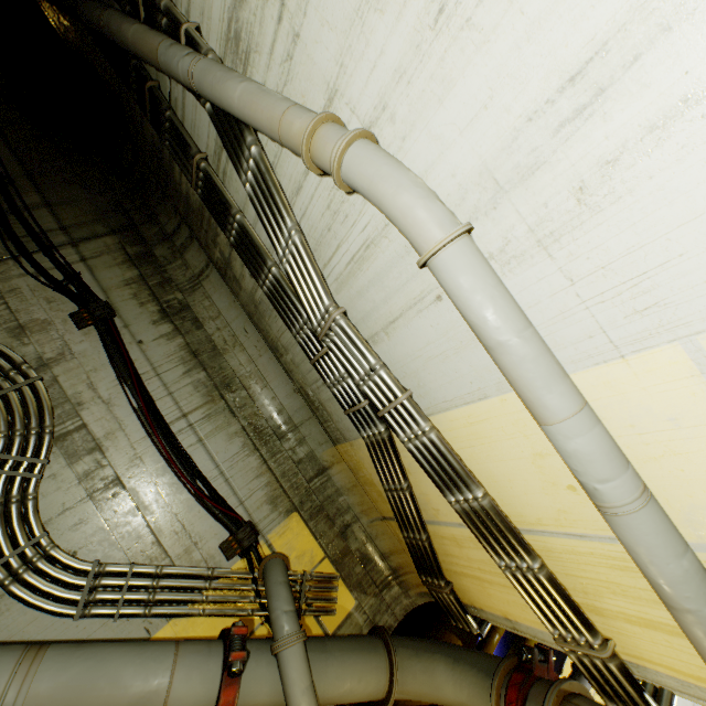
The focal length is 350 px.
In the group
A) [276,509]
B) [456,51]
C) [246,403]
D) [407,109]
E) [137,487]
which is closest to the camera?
[456,51]

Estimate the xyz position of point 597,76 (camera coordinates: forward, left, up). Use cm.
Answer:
(125, -86, 98)

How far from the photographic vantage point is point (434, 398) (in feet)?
8.66

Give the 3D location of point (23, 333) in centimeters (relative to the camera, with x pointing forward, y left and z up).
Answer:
(368, 343, 20)

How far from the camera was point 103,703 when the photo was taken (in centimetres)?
254

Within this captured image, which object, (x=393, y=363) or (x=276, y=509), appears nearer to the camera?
(x=393, y=363)

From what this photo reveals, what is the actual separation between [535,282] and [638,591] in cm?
200

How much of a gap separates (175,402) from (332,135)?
341 centimetres

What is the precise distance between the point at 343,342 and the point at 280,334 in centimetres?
134

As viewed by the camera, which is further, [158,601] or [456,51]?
[158,601]

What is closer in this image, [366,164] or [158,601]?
[366,164]

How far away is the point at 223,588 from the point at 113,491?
1.50 metres

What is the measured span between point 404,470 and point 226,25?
3.72 m

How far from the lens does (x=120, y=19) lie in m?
2.91

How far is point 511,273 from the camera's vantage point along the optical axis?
1786 millimetres

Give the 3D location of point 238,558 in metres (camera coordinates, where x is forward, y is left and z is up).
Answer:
(3.84, 1.24, -2.24)

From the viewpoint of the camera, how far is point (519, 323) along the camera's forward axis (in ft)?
5.48

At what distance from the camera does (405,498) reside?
134 inches

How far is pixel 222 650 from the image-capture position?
3.03 m

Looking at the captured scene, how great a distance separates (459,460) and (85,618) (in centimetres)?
361

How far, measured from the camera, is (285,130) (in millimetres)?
2068

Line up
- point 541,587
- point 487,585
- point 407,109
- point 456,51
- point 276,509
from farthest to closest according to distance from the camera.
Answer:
1. point 276,509
2. point 487,585
3. point 541,587
4. point 407,109
5. point 456,51

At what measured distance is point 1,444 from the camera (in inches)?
128
